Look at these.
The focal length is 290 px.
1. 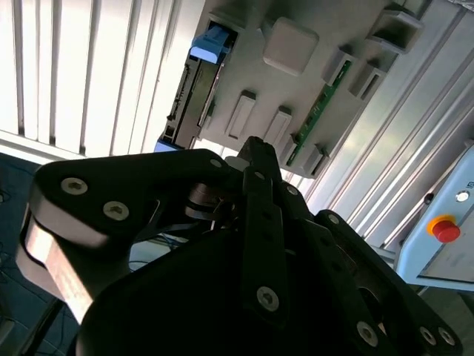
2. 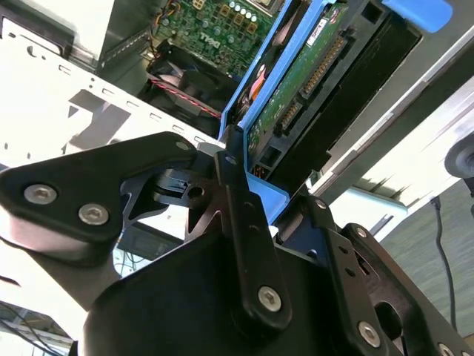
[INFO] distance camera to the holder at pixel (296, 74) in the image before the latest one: 0.195 m.
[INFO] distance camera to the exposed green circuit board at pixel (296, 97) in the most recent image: 0.117 m.
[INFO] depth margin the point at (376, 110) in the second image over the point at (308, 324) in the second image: 0.199 m.
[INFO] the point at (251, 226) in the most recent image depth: 0.085 m.
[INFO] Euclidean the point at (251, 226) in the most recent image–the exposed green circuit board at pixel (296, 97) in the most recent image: 0.060 m.
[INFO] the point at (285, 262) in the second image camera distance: 0.088 m.
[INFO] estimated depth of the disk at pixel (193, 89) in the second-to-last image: 0.193 m.
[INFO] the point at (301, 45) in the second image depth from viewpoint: 0.128 m.
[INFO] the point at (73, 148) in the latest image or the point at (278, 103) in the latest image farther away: The point at (73, 148) in the latest image.
